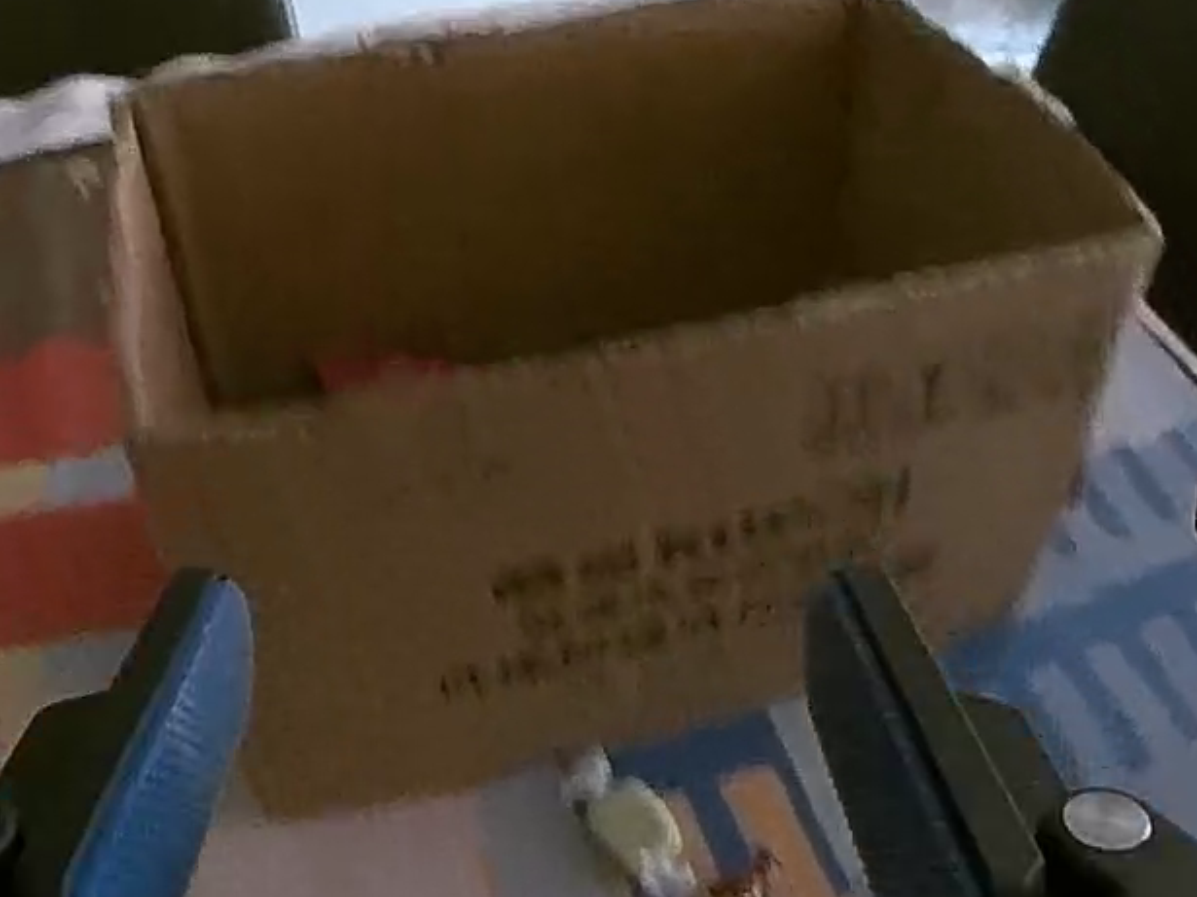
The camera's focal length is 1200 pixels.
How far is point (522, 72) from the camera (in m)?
0.34
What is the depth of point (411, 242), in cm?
36.9
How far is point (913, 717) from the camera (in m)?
0.09
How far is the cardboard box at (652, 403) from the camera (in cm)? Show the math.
True size: about 20.5 cm
Edge pixels: (590, 10), (703, 719)
Size in pixels = sqrt((703 - 590)^2 + (719 - 10)^2) = 718 px
Distance from the camera = focal length * true size / size in pixels = 1200 * 20.5 / 718 = 34.3 cm
